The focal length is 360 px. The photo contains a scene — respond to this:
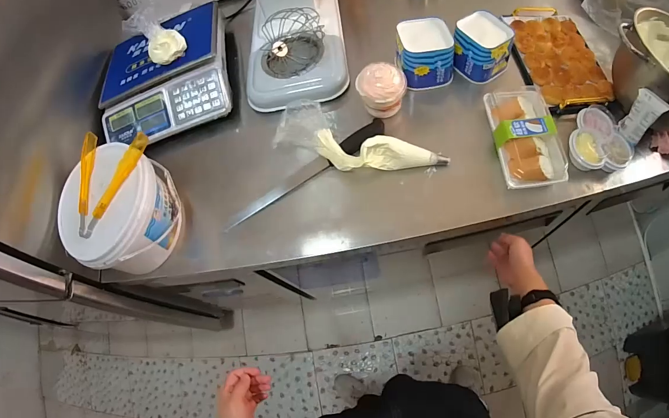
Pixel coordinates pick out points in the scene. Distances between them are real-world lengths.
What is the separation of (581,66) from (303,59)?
0.627 m

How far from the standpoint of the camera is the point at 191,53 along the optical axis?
2.274 ft

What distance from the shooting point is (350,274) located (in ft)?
4.404

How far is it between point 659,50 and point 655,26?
7.3 centimetres

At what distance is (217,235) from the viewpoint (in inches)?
26.93

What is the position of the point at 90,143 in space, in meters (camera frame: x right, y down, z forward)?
(-0.470, -0.115, 0.571)

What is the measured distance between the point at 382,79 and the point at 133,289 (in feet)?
2.330

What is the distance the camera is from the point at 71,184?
0.561 meters

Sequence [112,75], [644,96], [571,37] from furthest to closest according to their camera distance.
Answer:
1. [112,75]
2. [571,37]
3. [644,96]

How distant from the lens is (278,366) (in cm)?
126.7

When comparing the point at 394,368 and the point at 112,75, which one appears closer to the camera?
the point at 112,75

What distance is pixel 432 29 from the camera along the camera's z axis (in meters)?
0.629

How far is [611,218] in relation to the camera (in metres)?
1.213

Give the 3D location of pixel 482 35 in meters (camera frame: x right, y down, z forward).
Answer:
(0.285, -0.334, 0.599)

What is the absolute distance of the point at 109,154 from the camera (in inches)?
23.03

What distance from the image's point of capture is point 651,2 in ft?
1.782

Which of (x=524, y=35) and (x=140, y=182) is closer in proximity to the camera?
(x=140, y=182)

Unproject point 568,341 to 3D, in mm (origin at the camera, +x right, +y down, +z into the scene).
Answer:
(271, 162, 339)

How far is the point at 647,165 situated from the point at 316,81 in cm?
73.9

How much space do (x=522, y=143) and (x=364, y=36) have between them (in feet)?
1.999

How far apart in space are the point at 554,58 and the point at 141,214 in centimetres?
88.9

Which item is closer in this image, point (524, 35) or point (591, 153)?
point (591, 153)

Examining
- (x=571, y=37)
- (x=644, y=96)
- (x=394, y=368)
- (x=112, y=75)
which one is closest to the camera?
(x=644, y=96)
